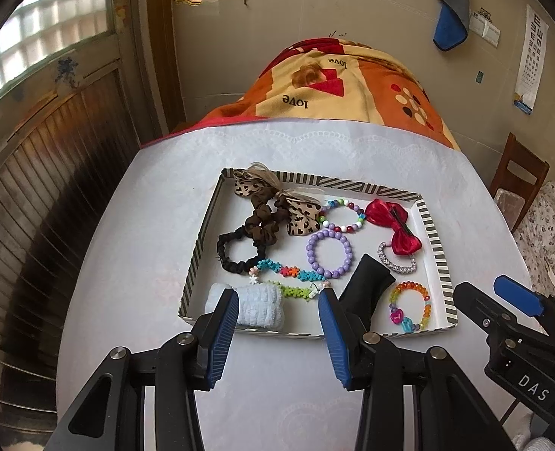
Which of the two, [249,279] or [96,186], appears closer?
[249,279]

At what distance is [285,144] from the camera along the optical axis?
390 millimetres

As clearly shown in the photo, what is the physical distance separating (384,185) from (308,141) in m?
0.156

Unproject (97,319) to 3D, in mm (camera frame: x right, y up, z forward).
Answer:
(-242, -122, 221)

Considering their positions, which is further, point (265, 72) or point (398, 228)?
point (265, 72)

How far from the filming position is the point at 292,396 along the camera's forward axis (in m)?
0.194

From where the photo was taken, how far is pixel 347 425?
0.170 metres

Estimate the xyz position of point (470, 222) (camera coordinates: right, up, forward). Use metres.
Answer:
(0.401, 0.012, 0.360)

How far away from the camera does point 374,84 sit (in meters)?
0.483

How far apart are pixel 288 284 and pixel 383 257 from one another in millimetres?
138

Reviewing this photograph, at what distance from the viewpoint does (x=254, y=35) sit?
504 millimetres

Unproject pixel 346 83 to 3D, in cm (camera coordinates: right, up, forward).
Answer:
(15.6, 32.3, 43.8)

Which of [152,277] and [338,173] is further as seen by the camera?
[338,173]

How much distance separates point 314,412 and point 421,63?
0.881m

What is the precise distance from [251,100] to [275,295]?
435 mm

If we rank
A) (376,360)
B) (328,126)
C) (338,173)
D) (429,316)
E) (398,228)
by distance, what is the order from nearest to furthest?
1. (376,360)
2. (429,316)
3. (398,228)
4. (338,173)
5. (328,126)

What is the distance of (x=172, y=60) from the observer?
1.743ft

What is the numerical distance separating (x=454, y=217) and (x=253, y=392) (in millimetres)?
458

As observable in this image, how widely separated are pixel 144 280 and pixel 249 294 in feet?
0.502

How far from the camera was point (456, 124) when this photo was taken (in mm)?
624

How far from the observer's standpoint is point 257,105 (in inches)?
16.19

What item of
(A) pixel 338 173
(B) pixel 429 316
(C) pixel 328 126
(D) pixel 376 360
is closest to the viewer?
(D) pixel 376 360

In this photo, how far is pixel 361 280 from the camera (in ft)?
0.805
